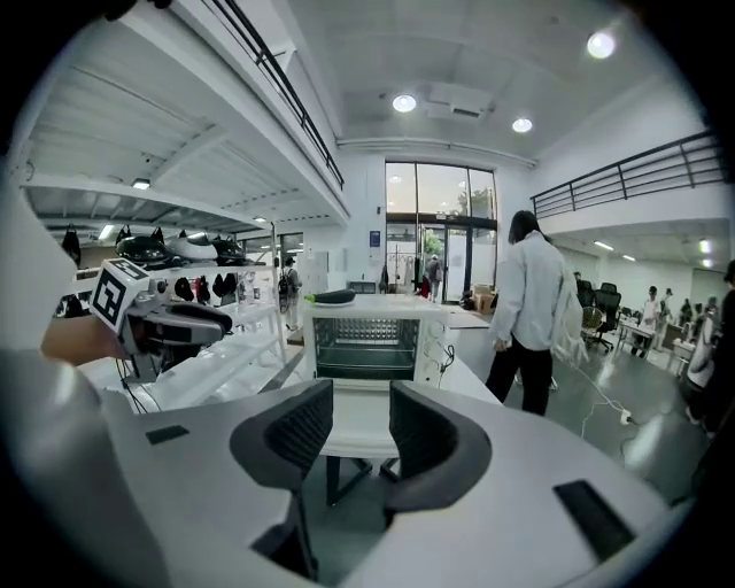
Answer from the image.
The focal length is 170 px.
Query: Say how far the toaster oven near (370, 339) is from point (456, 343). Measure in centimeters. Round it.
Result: about 231 centimeters
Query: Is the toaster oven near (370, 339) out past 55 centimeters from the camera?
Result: yep
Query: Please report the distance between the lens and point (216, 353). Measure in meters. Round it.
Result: about 1.29 meters
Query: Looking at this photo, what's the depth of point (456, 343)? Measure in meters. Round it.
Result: about 2.47 meters
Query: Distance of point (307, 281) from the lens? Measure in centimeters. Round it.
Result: about 440 centimeters
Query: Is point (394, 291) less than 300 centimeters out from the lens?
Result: nope
